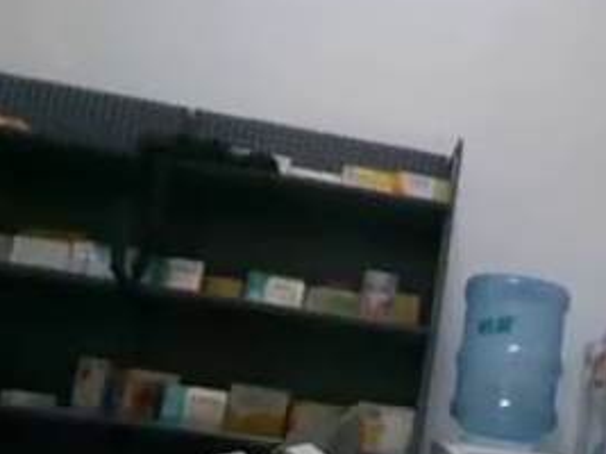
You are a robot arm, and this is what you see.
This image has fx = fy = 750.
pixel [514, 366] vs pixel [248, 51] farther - pixel [248, 51]
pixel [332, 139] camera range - 2.15 metres
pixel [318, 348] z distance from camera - 2.05 metres
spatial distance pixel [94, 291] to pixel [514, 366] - 1.04 metres
